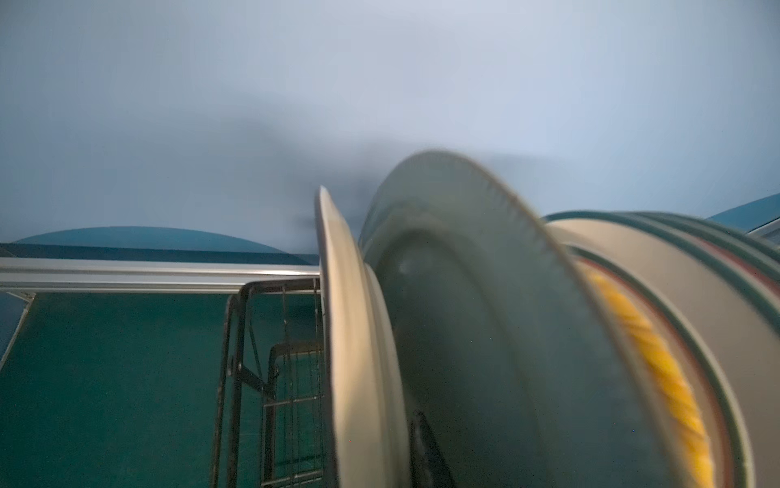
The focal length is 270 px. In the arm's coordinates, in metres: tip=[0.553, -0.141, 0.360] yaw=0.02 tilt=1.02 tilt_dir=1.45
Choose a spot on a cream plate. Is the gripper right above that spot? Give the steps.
Cream plate: pixel (354, 338)
Spot straight below the gripper: (382, 429)
Offset right in the picture ≈ -0.015 m
Offset up in the picture ≈ 0.018 m
Picture right, in the arm's axes = (cos(yaw), sin(yaw)) = (cos(0.02), sin(0.02)) = (1.000, 0.020)
Picture up, in the arm's axes = (-sin(yaw), cos(yaw)) = (-0.020, 1.000)
Move = offset right × picture right + offset up × picture up = -0.015 × (1.000, 0.020) + 0.018 × (-0.020, 1.000) = (-0.015, 0.018) m
New position = tip + move = (0.553, -0.141) + (-0.015, 0.018) = (0.538, -0.123) m
Length of the move = √((-0.015)² + 0.018²) = 0.023 m
Lined up (within 0.02 m)? 0.023 ≥ 0.02, so no
